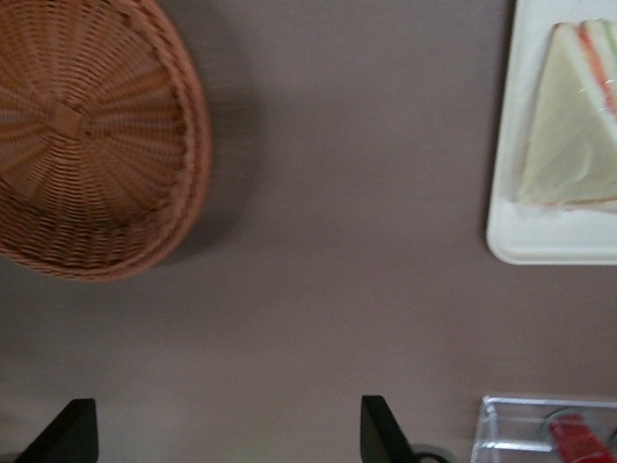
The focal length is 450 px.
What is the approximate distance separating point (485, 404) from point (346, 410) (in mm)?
160

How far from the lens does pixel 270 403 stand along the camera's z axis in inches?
21.53

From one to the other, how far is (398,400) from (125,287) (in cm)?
34.2

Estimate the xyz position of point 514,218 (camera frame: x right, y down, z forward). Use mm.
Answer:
(189, -11, 420)

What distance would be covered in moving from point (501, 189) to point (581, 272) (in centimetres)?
12.1

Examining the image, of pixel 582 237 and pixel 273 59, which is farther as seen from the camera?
pixel 582 237

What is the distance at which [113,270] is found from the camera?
0.424 m

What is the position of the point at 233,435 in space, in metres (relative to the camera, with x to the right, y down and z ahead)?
(-0.098, 0.268, 0.576)

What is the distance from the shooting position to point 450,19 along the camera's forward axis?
367 mm

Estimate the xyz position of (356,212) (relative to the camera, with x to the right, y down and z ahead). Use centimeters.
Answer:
(4.6, -1.8, 43.8)

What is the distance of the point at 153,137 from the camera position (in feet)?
1.356

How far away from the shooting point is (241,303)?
493 millimetres

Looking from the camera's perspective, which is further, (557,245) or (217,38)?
(557,245)

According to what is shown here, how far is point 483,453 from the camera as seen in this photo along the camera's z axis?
541mm

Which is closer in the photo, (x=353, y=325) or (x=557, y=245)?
(x=557, y=245)

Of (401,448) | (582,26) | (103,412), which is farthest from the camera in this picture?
(103,412)

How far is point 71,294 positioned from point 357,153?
0.367 meters

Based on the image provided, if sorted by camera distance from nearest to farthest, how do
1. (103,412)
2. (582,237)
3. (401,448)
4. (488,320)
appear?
(401,448) → (582,237) → (488,320) → (103,412)

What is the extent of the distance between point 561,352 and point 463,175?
0.742 ft

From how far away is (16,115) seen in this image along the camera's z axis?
1.370ft

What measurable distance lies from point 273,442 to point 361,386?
0.152 meters

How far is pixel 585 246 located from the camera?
1.391 feet

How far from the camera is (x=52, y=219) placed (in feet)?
1.509
